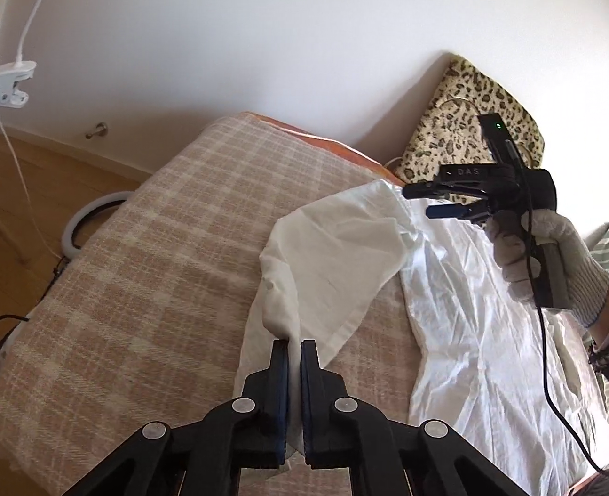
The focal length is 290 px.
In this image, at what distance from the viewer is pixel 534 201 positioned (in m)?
0.194

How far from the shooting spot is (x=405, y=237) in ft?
1.059

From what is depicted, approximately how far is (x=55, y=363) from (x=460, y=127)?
2.386ft

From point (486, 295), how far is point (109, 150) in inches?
38.30

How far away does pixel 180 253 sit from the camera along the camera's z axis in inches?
7.87

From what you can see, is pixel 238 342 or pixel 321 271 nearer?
pixel 238 342

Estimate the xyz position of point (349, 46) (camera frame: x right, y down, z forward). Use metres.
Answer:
(0.099, -0.436, 0.504)

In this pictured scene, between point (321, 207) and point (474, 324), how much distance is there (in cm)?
22.2

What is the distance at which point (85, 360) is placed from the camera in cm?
11.7

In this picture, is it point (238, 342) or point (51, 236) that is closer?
point (238, 342)

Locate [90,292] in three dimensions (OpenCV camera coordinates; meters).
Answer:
(-0.138, 0.025, 0.145)

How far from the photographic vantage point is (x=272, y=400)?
0.249 ft

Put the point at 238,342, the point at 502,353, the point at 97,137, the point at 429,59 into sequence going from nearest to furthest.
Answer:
1. the point at 238,342
2. the point at 502,353
3. the point at 429,59
4. the point at 97,137

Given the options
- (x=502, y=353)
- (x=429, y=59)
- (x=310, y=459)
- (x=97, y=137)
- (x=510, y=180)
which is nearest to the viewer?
(x=310, y=459)

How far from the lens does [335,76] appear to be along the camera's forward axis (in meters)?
0.550

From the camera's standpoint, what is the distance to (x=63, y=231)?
1.696 feet

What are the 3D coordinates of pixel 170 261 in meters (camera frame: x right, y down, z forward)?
(-0.097, 0.008, 0.191)

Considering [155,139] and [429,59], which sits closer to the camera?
[429,59]

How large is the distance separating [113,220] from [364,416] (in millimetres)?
222

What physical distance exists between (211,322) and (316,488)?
12.0 cm

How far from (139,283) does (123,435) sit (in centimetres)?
9.9

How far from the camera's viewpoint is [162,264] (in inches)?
7.33

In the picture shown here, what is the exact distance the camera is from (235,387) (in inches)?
5.71
